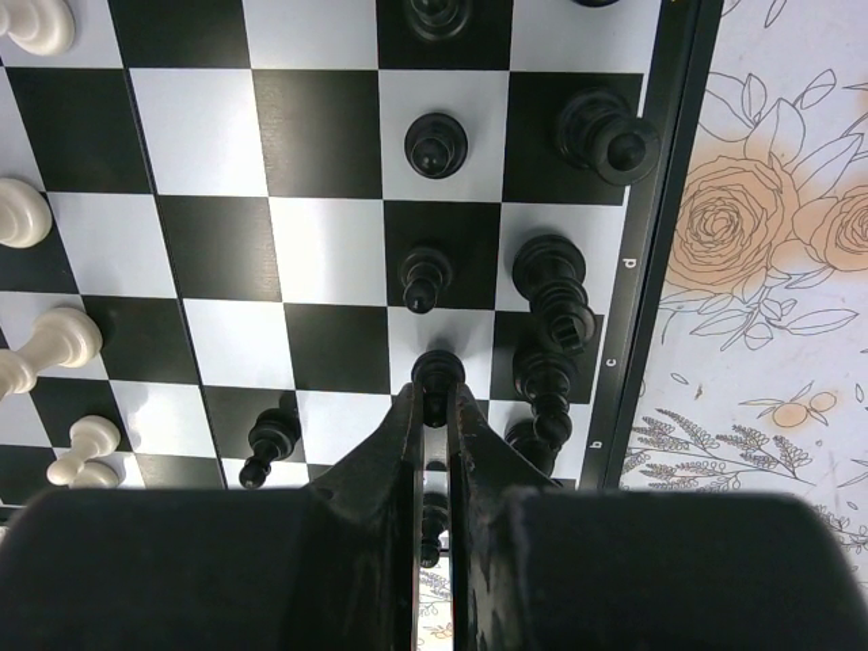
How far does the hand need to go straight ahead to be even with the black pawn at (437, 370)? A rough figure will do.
1 cm

